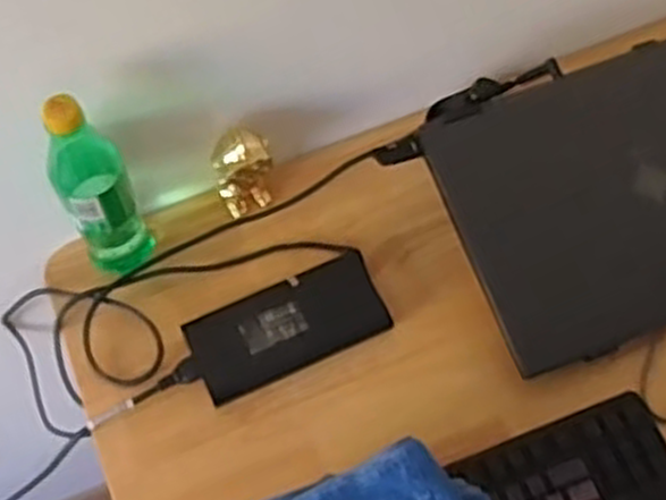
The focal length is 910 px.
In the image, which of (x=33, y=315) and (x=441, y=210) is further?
(x=33, y=315)

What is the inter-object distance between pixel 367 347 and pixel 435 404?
8.1 centimetres

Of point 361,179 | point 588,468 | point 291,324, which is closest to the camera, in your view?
point 588,468

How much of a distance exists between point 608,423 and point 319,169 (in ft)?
1.22

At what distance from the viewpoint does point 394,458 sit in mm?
687

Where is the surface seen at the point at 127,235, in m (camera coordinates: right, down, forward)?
(-0.194, -0.014, 0.852)

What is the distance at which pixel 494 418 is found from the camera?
0.80 metres

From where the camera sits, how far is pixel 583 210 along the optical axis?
2.812ft

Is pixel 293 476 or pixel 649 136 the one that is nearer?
pixel 293 476

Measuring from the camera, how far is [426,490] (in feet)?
2.23

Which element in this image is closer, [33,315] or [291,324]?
[291,324]

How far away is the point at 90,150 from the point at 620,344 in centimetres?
50.3

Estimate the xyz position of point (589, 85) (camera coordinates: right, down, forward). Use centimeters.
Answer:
(24.2, -15.6, 86.7)

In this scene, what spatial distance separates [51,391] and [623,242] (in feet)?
2.11

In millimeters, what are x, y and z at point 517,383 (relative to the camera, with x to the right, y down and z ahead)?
(163, 118, 816)

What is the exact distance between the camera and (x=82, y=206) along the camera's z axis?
0.77 meters

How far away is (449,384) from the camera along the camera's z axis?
2.661ft

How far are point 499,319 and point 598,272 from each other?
4.16 inches

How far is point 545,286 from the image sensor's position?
33.10 inches

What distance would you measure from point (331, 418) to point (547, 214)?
27.3 centimetres

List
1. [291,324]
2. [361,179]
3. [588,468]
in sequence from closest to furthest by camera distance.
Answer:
[588,468], [291,324], [361,179]

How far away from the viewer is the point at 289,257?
0.89m

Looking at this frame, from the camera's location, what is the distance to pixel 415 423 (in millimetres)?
802
